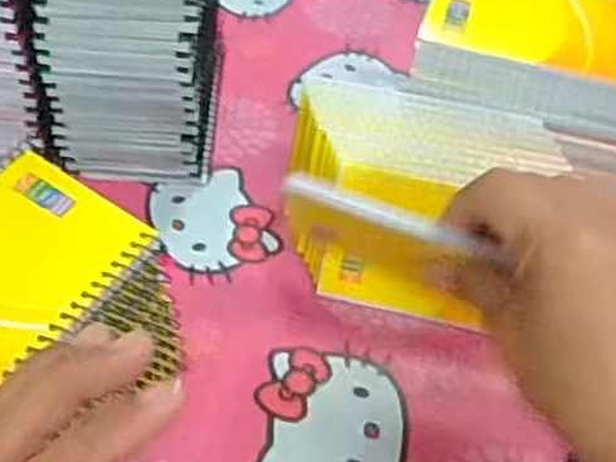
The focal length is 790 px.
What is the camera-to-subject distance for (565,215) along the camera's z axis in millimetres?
295

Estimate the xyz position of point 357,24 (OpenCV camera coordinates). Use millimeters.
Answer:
(37, -161, 624)

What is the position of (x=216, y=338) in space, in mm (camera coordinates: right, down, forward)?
(-52, 59, 445)

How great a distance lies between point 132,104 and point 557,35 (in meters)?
0.238

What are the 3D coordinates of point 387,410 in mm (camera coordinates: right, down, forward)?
(37, 89, 434)

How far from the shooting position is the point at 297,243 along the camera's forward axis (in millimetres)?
485

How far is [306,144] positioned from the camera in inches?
18.24

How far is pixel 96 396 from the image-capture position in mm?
194

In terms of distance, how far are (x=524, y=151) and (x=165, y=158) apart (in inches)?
8.08

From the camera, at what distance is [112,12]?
40.4 cm

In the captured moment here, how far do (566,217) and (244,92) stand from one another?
0.316 meters

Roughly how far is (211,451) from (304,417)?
0.051m

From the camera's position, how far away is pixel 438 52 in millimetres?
455

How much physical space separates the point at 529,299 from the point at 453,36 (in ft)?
0.671

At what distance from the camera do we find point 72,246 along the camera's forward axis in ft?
1.095

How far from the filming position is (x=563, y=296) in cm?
29.0

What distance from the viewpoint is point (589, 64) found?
44.8 cm

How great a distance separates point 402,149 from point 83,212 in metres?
0.185
